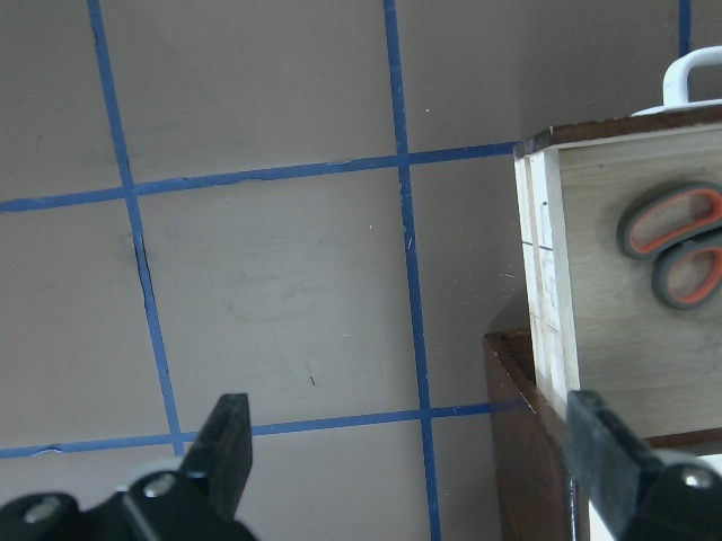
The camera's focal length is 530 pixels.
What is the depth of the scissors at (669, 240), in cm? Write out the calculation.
Real size ≈ 7.5 cm
Opposite edges: (669, 187), (669, 304)
Apparent size = 304 − 187 = 117 px
Distance from the camera = focal length × real size / apparent size = 530 × 7.5 / 117 = 34.0 cm
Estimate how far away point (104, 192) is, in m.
0.45
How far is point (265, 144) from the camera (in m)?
0.45
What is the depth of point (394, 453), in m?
0.50
